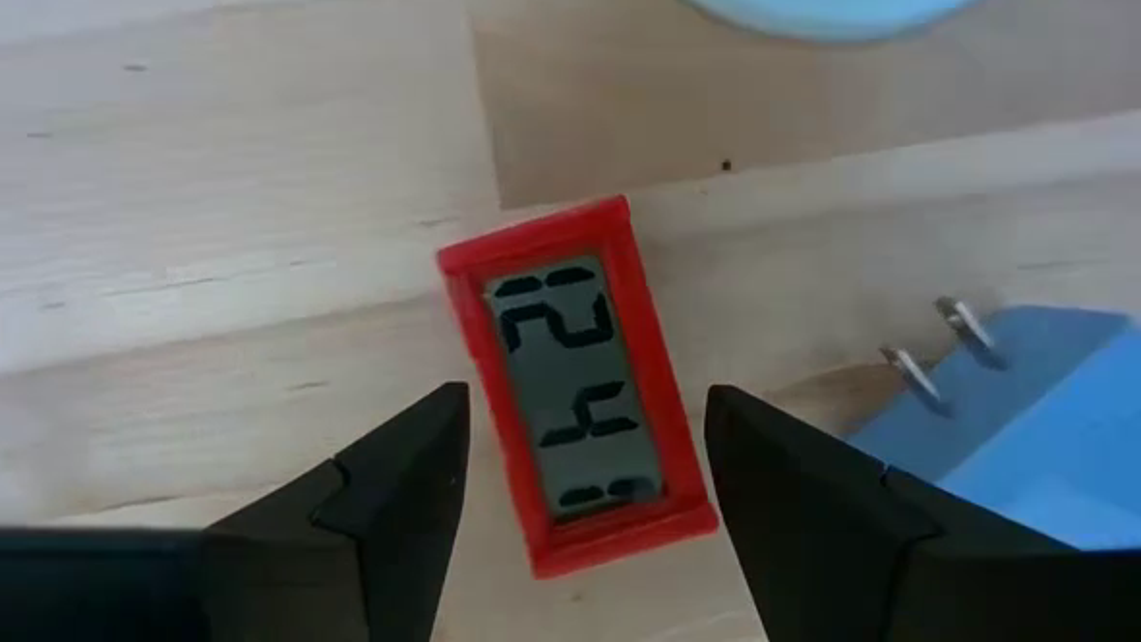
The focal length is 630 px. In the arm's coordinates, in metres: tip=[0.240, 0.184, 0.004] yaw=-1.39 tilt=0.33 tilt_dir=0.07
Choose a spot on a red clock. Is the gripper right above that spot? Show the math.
Red clock: pixel (579, 410)
Going straight down, the gripper lands at: (582, 404)
Offset right in the image ≈ -0.001 m
Offset up in the image ≈ -0.001 m
Image right, in the arm's axes = (cos(yaw), sin(yaw)) = (cos(-1.39), sin(-1.39)) = (0.180, -0.984)
Image up, in the arm's axes = (-sin(yaw), cos(yaw)) = (0.984, 0.180)
Move = offset right × image right + offset up × image up = -0.001 × (0.180, -0.984) + (-0.001) × (0.984, 0.180) = (-0.001, 0.001) m
Goal = tip + move = (0.240, 0.184) + (-0.001, 0.001) = (0.239, 0.185) m
Length of the move = √((-0.001)² + 0.001²) = 0.001 m
Lined up (within 0.02 m)? 0.001 < 0.02, so yes
